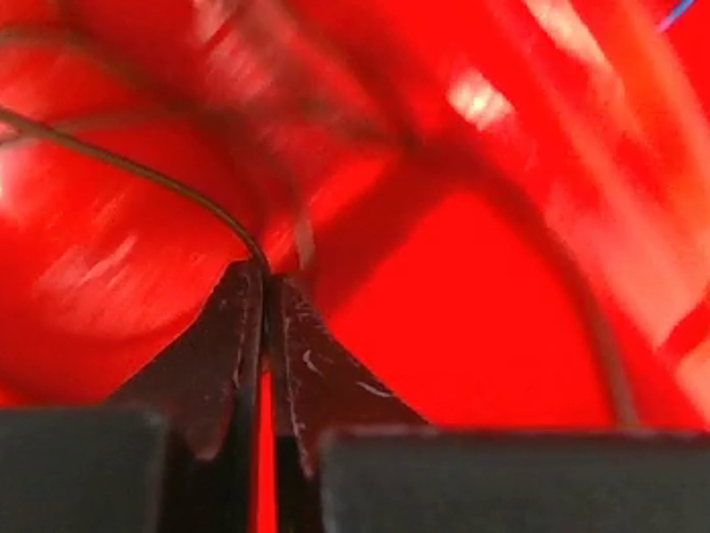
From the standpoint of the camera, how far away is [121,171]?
155 mm

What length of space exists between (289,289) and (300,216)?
4.5 cm

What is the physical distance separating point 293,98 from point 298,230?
0.030 meters

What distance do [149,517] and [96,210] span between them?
132 mm

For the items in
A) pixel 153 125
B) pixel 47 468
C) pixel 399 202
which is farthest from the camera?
pixel 399 202

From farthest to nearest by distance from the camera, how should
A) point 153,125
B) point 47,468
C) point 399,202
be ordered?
point 399,202 → point 153,125 → point 47,468

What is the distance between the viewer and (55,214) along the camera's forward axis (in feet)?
0.509

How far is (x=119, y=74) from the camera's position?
0.146m

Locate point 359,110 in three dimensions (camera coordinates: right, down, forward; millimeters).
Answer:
(1, -33, 165)

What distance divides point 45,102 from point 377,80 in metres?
0.067

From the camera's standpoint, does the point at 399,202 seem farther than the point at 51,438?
Yes

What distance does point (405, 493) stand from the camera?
3.3 cm

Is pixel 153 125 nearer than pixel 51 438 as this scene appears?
No

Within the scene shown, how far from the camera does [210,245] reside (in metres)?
0.169

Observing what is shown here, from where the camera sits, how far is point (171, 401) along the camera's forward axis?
0.084 metres

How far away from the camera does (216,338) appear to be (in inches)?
4.13

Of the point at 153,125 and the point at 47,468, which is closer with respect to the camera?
the point at 47,468

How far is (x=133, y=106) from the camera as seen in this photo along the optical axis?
150 mm

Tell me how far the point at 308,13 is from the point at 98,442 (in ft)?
0.432

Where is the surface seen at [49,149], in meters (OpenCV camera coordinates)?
(-0.059, -0.023, 0.148)

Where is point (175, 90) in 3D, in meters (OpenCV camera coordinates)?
(-0.035, -0.034, 0.151)

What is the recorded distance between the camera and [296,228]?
0.173m

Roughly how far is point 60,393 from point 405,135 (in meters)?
0.098
